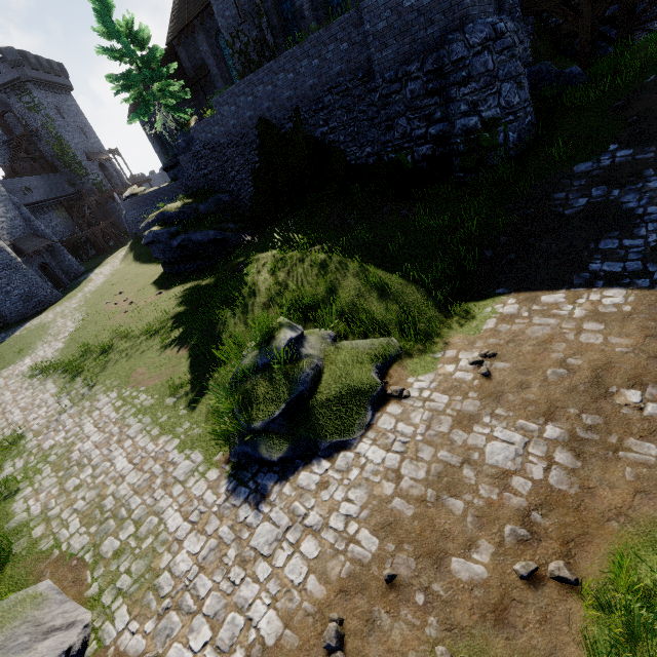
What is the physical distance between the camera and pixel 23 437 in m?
10.5

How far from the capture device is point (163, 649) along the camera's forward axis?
4.45m

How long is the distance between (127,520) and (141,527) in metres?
0.44

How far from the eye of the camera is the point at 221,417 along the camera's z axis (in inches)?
267

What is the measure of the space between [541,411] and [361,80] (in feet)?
44.8

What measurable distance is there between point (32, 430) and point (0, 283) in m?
22.3

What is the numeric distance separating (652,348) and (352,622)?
19.8ft

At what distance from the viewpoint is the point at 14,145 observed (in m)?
41.3

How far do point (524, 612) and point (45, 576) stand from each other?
7.79 m

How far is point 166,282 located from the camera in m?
20.7

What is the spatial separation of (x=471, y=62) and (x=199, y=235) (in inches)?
623

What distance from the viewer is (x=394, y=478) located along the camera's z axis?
5371mm

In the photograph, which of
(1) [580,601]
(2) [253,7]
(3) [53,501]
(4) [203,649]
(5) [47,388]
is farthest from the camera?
(2) [253,7]

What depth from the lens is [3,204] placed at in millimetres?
29219

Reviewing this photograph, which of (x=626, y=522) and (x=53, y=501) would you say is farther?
(x=53, y=501)

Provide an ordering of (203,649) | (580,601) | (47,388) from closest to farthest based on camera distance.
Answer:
(580,601), (203,649), (47,388)

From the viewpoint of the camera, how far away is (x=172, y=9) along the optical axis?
25.4 meters

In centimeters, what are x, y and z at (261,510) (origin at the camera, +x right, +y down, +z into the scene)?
(-116, 315, 568)

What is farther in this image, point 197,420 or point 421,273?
point 421,273

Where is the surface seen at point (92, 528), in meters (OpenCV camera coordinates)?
(-4.70, 3.99, 6.56)

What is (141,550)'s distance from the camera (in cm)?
580

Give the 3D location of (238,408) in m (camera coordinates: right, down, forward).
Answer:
(-1.86, 1.65, 6.81)

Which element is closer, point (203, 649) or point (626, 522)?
point (626, 522)
